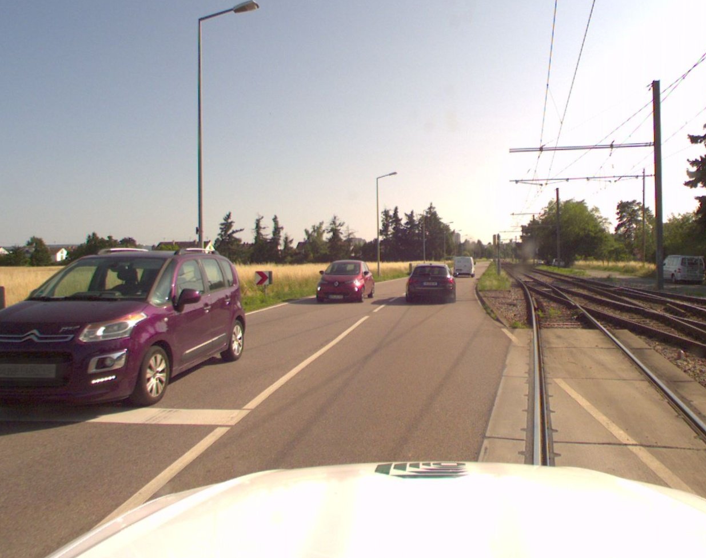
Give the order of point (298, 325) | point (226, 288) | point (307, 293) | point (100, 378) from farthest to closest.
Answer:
point (307, 293) → point (298, 325) → point (226, 288) → point (100, 378)

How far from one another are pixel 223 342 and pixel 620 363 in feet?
18.6

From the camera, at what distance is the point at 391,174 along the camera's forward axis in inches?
1771

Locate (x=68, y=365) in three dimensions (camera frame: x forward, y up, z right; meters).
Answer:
(6.23, -0.88, -2.94)

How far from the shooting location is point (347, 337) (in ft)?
36.0

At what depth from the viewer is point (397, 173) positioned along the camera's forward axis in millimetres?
44800

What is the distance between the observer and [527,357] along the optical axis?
329 inches

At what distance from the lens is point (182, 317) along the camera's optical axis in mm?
6820

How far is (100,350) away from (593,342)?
309 inches

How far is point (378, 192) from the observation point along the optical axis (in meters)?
45.4

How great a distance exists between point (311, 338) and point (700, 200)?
54124 mm

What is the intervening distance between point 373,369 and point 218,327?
2171mm

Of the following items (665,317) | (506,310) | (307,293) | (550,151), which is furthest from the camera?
(550,151)

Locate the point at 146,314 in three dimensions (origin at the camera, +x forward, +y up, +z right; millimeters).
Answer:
(6524, -385, -2270)

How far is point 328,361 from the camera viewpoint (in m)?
8.27

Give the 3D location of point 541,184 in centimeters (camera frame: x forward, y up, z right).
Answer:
(2838, 495, 1005)

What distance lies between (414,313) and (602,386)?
9796mm

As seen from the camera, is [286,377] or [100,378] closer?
[100,378]

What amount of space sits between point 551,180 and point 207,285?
24.8 metres

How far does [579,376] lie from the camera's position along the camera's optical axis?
6939 mm

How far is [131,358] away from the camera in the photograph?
627 cm

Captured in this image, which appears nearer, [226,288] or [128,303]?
[128,303]

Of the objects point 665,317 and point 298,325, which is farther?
point 665,317
